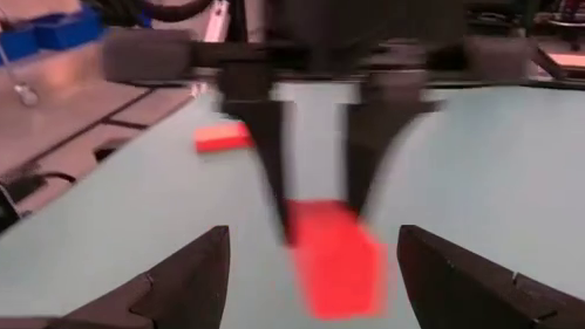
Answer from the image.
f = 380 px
(1) Sideways and up-down adjustment to point the claw at the red block near (337, 251)? (in cm) Use signs: + is right and up.
Solution: [+1.3, -2.4]
(2) Along the approach axis only, how far from the fingertips to the red block near (337, 251)? (in cm)
Solution: 3.4
